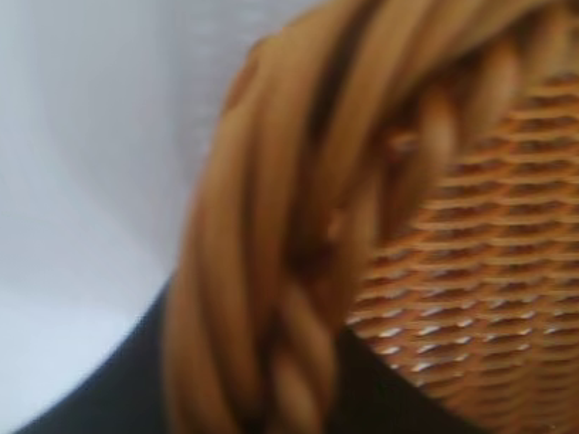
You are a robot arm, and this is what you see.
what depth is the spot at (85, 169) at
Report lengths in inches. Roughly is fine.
7 inches
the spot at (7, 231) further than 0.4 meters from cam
no
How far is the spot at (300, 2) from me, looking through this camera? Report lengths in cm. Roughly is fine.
18 centimeters
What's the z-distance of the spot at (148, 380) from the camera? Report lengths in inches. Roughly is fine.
3 inches
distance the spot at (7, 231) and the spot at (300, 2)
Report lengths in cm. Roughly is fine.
9 centimeters
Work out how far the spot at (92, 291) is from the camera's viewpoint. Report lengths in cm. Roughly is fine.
20 centimeters
